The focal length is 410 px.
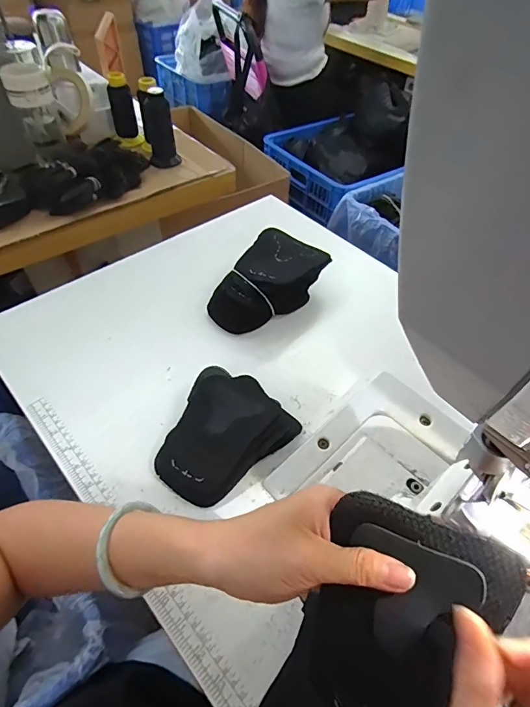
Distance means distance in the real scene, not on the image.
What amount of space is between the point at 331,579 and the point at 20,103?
0.77m

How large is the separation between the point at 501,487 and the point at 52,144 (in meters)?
0.81

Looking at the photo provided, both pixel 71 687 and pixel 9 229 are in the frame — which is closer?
pixel 71 687

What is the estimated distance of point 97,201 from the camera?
0.68 m

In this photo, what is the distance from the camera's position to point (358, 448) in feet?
1.40

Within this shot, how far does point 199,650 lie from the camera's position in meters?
0.33

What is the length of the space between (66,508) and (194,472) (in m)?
0.12

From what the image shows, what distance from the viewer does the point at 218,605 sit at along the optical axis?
349 millimetres

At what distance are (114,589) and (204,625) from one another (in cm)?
10.7

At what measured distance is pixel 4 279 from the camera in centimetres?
76.5

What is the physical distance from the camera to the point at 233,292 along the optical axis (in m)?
0.52

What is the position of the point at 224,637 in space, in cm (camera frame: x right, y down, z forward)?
(-3.4, 23.4, 33.6)

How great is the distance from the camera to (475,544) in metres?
0.21

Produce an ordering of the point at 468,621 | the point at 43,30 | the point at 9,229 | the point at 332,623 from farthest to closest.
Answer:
the point at 43,30
the point at 9,229
the point at 332,623
the point at 468,621

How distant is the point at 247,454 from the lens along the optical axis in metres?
0.41

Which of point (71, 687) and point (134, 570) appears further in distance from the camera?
point (71, 687)

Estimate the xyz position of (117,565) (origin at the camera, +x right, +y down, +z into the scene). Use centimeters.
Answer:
(-9.8, 14.1, 27.1)

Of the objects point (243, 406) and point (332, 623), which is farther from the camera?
point (243, 406)

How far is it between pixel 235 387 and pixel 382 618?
280 millimetres

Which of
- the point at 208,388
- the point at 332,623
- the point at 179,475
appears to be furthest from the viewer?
the point at 208,388

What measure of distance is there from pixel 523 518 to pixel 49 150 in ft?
2.73

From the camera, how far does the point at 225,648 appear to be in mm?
331

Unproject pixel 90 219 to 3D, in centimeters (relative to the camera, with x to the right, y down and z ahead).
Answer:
(-28.8, -22.1, 67.1)
